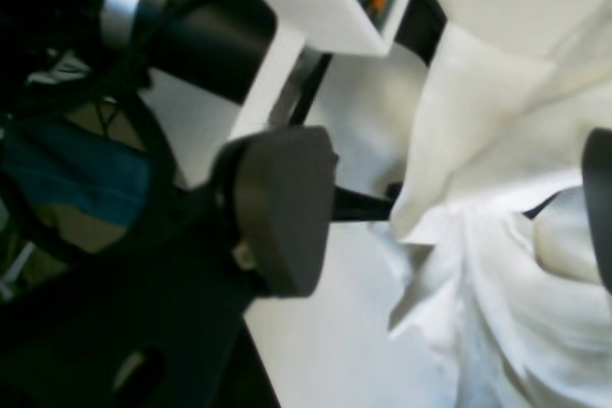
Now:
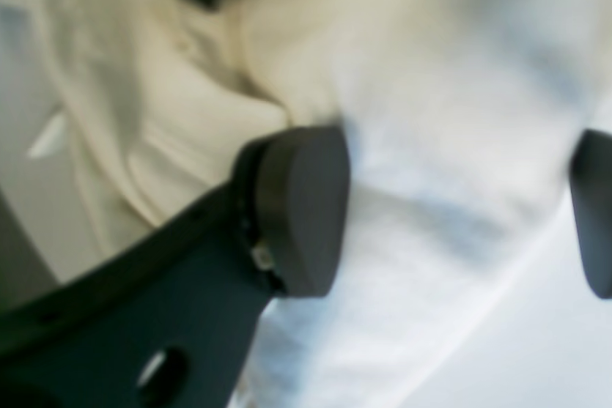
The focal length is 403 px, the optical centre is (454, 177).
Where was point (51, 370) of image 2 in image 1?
on the gripper
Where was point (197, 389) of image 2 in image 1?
on the gripper
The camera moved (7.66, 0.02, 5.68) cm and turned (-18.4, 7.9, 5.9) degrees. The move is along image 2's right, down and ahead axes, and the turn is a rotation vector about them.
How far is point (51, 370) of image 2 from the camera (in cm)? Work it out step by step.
Same point in image 1: it moves with the camera, so can't triangulate
Depth by eye ≈ 4.4 cm
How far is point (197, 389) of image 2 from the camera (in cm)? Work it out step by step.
Same point in image 1: it moves with the camera, so can't triangulate
Depth by eye ≈ 6.6 cm
